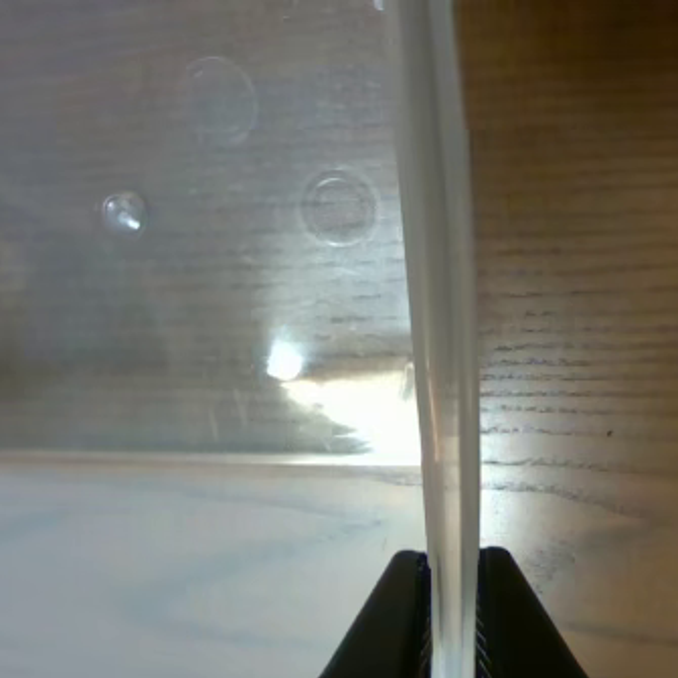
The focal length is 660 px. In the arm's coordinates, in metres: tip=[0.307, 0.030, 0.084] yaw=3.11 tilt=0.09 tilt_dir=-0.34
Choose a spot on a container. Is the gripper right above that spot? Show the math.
Container: pixel (118, 365)
Going straight down, the gripper lands at: (471, 349)
Error right in the image ≈ -0.108 m
Error up in the image ≈ -0.010 m
Image right, in the arm's axes = (cos(yaw), sin(yaw)) = (cos(3.11), sin(3.11)) = (-1.000, 0.032)
Image up, in the arm's axes = (-sin(yaw), cos(yaw)) = (-0.032, -1.000)
Move = error right × image right + error up × image up = -0.108 × (-1.000, 0.032) + (-0.010) × (-0.032, -1.000) = (0.108, 0.007) m
Target = tip + move = (0.307, 0.030) + (0.108, 0.007) = (0.415, 0.037) m
Distance to move = √(0.108² + 0.007²) = 0.108 m
Lined up (within 0.02 m)? 0.108 ≥ 0.02, so no
